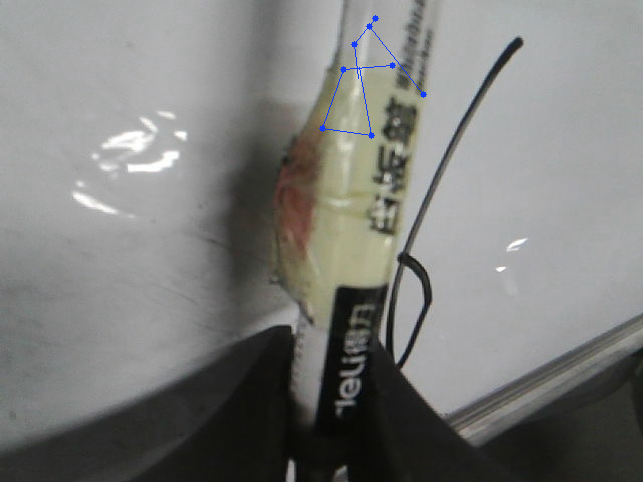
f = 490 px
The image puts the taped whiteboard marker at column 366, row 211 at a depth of 7.9 centimetres.
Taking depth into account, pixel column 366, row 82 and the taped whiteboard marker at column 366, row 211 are 2.0 centimetres apart.
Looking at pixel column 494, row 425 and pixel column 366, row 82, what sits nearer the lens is pixel column 366, row 82.
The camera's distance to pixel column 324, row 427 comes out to 8.1 centimetres.
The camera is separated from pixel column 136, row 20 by 8.8 centimetres.
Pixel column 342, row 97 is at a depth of 7.1 centimetres.
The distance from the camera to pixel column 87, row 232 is 9.4 centimetres.
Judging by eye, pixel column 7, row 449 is 10.2 centimetres from the camera.
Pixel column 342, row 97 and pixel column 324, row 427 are 5.2 centimetres apart.
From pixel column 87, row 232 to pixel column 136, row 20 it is 3.9 centimetres.
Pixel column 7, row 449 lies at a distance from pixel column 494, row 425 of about 14.9 centimetres.
